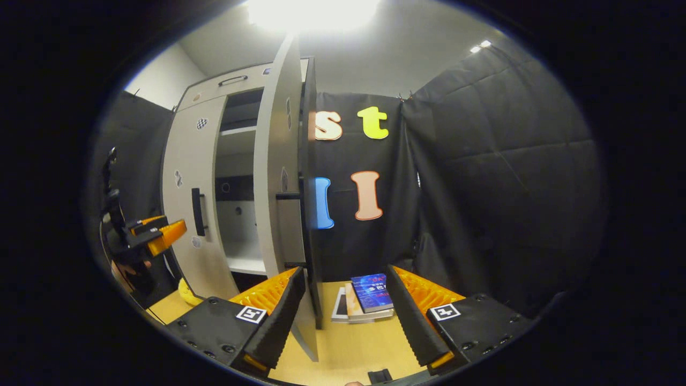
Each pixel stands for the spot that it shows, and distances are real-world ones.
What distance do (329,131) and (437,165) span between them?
239mm

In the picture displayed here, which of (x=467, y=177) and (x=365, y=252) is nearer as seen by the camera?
(x=467, y=177)

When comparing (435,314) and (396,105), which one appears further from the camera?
(396,105)

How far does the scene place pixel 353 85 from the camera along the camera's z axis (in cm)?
38.1

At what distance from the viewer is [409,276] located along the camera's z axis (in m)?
0.109

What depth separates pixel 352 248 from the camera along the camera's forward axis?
359 millimetres

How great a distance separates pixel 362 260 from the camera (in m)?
0.362

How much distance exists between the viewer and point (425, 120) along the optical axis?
289 millimetres

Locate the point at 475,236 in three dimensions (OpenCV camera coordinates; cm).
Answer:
(22.0, 7.5, 22.1)

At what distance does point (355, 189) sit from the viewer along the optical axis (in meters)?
0.359

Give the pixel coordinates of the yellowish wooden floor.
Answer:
(348, 348)

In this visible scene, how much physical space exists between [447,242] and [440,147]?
0.202 metres

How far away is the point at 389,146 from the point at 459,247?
281mm

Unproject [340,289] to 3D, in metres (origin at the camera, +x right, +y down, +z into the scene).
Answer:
(-0.006, 0.178, 0.254)

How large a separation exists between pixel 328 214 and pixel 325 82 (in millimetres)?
393

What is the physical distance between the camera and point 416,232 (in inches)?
13.45

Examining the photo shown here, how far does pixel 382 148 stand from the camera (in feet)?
1.188

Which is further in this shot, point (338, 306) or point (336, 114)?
point (336, 114)
